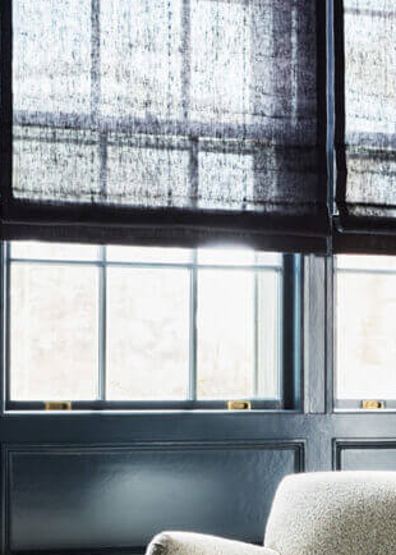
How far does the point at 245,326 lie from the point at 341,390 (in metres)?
0.40

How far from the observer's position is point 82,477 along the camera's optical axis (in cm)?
452

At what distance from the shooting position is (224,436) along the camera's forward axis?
4684 mm

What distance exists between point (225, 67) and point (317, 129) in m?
0.35

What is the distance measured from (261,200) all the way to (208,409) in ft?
2.23

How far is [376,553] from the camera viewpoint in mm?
3780

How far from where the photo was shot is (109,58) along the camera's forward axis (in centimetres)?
455

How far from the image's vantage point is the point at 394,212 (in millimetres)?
4851

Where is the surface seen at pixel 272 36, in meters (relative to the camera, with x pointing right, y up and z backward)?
(0.23, 0.75, -4.73)

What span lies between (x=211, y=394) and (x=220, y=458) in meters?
0.22

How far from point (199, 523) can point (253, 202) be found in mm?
1008

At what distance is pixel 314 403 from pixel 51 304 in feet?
2.97

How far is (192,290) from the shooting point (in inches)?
188

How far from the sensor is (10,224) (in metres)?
4.41

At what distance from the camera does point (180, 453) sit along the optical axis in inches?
183

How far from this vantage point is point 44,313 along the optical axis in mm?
4587

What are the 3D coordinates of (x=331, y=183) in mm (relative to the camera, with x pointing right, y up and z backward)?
(425, 298, -4795)

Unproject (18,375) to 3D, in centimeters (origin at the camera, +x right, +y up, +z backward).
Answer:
(-54, -30, -456)
